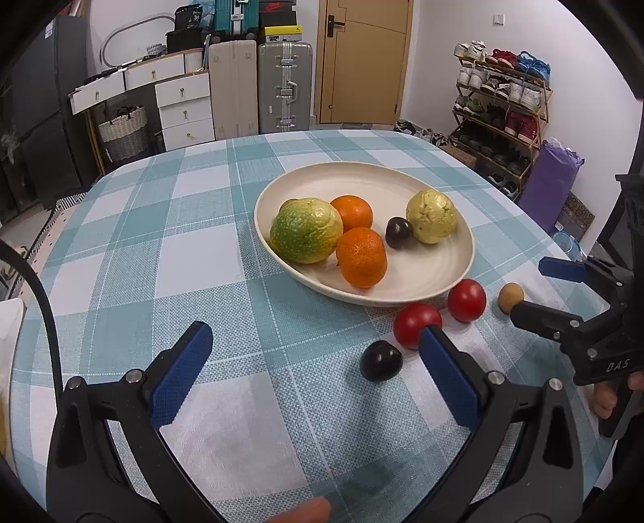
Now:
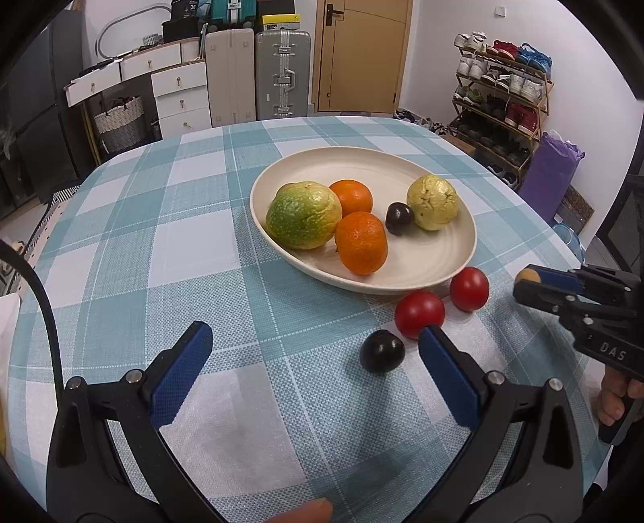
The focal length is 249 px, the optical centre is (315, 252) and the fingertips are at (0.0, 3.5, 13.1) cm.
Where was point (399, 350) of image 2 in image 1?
[397, 360]
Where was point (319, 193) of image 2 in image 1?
[321, 209]
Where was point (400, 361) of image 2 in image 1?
[399, 370]
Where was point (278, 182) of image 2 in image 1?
[281, 197]
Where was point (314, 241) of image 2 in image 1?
[316, 256]
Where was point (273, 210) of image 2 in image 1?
[277, 225]
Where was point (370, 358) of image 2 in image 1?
[369, 368]
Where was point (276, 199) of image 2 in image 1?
[279, 215]
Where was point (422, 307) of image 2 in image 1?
[420, 319]
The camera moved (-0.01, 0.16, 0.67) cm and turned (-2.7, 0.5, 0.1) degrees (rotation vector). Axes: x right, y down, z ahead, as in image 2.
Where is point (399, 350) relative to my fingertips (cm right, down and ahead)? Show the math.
Match in image 1: (397, 360)
Lens distortion: too large to triangulate
Depth by eye ≈ 11.5 cm
Right of the camera ≈ 4.3 cm
Down from the camera ≈ 5.0 cm
Offset = (right, down, depth) - fingertips = (4.3, 5.0, 11.5) - (0.0, 3.5, 13.1) = (4.3, 1.5, -1.6) cm
Would the fingertips close on that exact spot? maybe
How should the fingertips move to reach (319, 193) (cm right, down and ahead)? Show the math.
Match in image 1: (321, 209)
Lens distortion: small
With the camera's turn undone = (321, 209) rotated by (2.7, -0.5, -0.1) degrees = (319, 197)
Parallax in y = 197 - 193 = 4 px, too small to triangulate
Depth by eye ≈ 15.8 cm
Right of the camera ≈ 0.3 cm
Down from the camera ≈ -3.9 cm
Offset = (right, down, depth) - fingertips = (0.3, -3.9, 15.8) - (0.0, 3.5, 13.1) = (0.3, -7.4, 2.7) cm
Would the fingertips close on that exact spot? no
